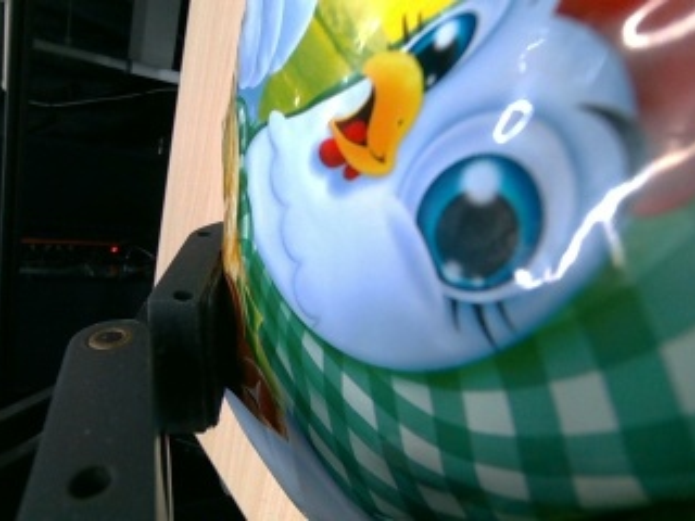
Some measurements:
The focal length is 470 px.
[request] Please identify which of the bag near (507, 237) and point (276, 487) is nearest the camera. Answer in a sentence.
[reply] Out of the bag near (507, 237) and point (276, 487), closest to the camera is the bag near (507, 237).
[request] Please identify which of point (409, 448) and point (142, 328) is nearest the camera. Answer in a sentence.
[reply] Out of point (409, 448) and point (142, 328), closest to the camera is point (409, 448).
[request] Please identify which of point (283, 367) and point (24, 124) is nearest the camera. Answer in a sentence.
[reply] Out of point (283, 367) and point (24, 124), closest to the camera is point (283, 367).
[request] how far away is the bag near (507, 237) from point (283, 367)
No need to be exact. Answer in a sentence.
[reply] The actual distance between point (283, 367) and the bag near (507, 237) is close to 4 cm.
[request] Estimate the distance between the camera and point (111, 346). No need to be exact. Tell me briefly.
[reply] The picture puts point (111, 346) at a depth of 8 cm.
[request] Depth of point (53, 420) from the viewer? No need to be exact. Tell me briefly.
[reply] The camera's distance to point (53, 420) comes out to 6 cm.
